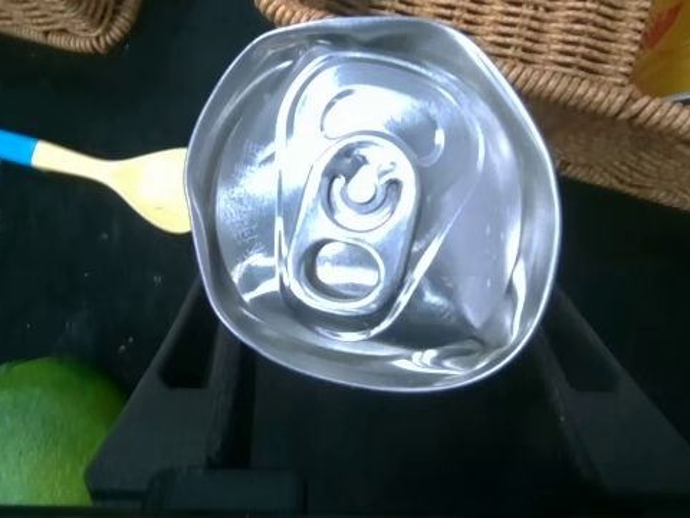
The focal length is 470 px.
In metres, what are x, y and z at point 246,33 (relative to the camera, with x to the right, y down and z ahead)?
(-0.050, -0.113, 0.234)

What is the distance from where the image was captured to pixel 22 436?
164mm

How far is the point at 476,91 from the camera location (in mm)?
94

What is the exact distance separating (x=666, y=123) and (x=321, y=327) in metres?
0.12

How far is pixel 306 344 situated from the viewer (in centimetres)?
8.9

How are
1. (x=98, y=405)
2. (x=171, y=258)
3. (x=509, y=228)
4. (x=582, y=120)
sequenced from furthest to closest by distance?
(x=171, y=258)
(x=98, y=405)
(x=582, y=120)
(x=509, y=228)

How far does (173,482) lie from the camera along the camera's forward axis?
0.216ft

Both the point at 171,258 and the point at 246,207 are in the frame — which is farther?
the point at 171,258

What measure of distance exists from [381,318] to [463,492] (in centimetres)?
14.2

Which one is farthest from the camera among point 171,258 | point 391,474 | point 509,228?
point 171,258

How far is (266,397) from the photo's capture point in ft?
0.69

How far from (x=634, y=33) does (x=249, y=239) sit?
20.0 centimetres

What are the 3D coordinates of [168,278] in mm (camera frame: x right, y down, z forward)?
(-85, 9, 224)

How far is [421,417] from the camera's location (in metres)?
0.20

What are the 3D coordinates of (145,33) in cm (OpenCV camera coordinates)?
(-10.5, -11.8, 24.3)

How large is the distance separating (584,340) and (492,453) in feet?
0.38

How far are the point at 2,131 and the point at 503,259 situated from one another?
261 millimetres

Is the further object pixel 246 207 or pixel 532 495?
pixel 532 495

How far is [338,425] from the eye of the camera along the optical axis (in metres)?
0.20

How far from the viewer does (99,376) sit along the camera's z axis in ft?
0.63

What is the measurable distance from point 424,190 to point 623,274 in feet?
0.48

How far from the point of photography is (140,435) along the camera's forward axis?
75mm
